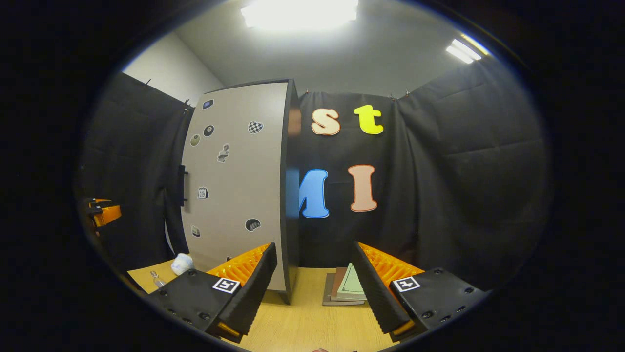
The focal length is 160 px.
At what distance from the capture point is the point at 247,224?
0.418 metres

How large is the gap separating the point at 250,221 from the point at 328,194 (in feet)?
2.057

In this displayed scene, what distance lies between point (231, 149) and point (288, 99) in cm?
26.7

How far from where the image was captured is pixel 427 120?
0.648m

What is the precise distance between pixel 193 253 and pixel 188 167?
354 mm

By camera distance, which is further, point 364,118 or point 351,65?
point 351,65

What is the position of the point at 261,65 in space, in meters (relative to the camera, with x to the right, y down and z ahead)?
(-0.688, -1.734, 1.463)

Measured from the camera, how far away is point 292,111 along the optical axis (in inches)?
20.13

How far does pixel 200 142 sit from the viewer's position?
1.315 feet

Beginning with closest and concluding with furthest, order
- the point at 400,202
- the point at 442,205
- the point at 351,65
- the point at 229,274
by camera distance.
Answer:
the point at 229,274
the point at 442,205
the point at 400,202
the point at 351,65

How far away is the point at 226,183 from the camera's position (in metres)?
0.413

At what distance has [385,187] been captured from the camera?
0.934 m

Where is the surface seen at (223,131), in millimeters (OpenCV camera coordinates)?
(-286, -175, 418)

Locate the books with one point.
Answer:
[347, 291]

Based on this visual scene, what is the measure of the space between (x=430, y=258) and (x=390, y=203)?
48.9cm

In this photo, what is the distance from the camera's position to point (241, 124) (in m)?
0.430

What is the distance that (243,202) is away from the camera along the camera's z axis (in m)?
0.419

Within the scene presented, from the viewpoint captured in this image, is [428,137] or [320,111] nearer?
[428,137]
